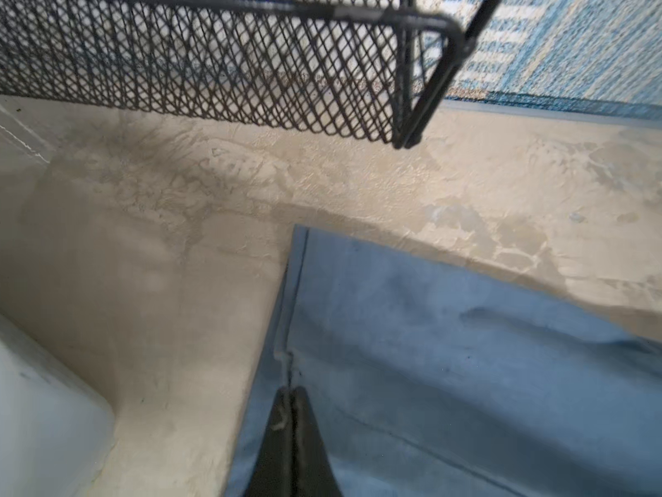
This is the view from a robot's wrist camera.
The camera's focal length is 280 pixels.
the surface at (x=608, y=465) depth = 15 cm.
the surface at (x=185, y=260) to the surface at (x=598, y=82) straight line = 32 cm.
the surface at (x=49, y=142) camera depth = 18 cm.
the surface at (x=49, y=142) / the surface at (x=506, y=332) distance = 32 cm.
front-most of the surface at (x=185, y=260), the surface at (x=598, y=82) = The surface at (x=185, y=260).
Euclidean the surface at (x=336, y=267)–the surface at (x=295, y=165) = 8 cm.
